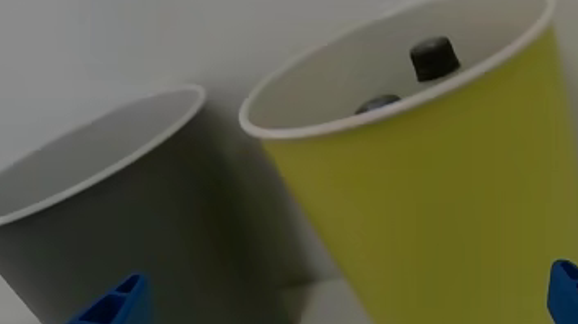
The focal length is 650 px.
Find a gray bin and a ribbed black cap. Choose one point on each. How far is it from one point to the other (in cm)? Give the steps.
Gray bin: pixel (156, 187), depth ≈ 43.4 cm
Ribbed black cap: pixel (434, 56), depth ≈ 45.7 cm
Gap in the image plane ≈ 21.1 cm
Depth gap = 45.7 - 43.4 = 2.3 cm
Total distance = √(gap in the image plane² + depth gap²) = √(21.1² + 2.3²) = 21.2 cm
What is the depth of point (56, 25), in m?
0.575
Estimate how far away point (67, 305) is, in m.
0.441
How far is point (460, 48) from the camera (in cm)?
47.9
